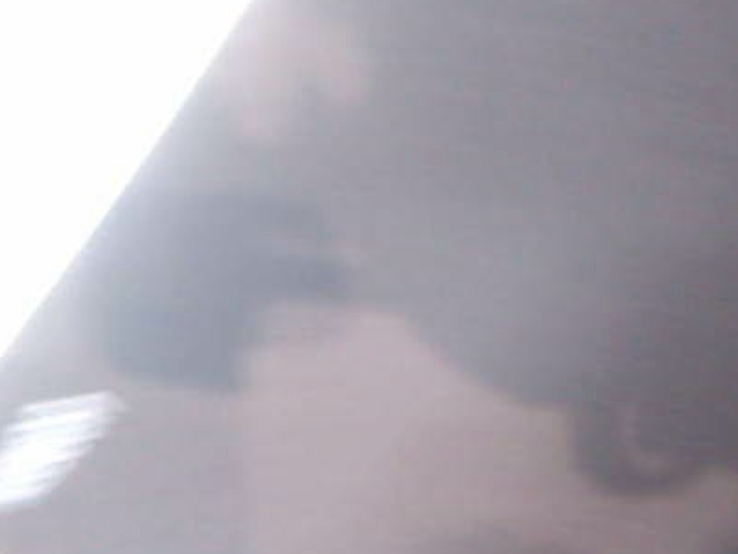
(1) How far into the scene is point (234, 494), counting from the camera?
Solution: 6.3 inches
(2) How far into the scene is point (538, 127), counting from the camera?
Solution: 4.9 inches
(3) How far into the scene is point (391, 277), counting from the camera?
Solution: 5.4 inches
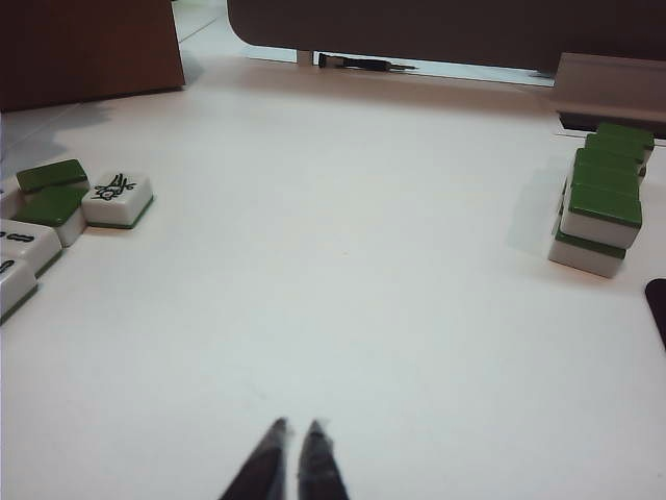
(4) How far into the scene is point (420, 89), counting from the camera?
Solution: 23.7 inches
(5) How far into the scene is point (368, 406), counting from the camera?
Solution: 9.3 inches
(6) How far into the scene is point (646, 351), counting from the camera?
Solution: 10.7 inches
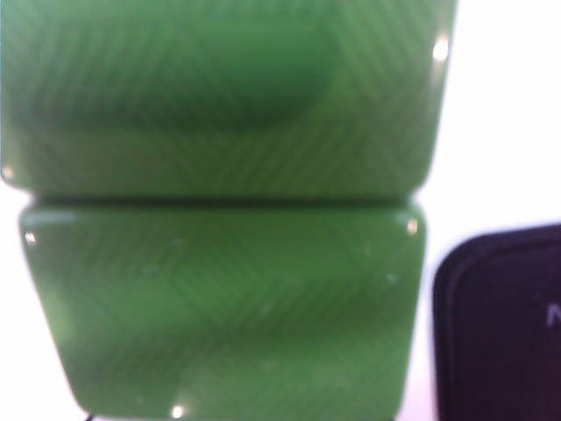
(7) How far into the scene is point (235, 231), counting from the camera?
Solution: 1.7 inches
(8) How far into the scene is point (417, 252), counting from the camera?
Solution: 1.7 inches
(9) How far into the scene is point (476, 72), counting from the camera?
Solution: 3.0 inches
